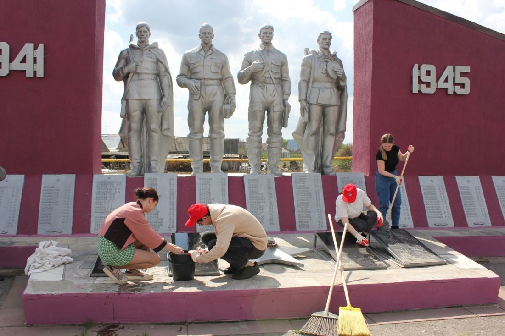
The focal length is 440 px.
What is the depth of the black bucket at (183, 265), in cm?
382.8
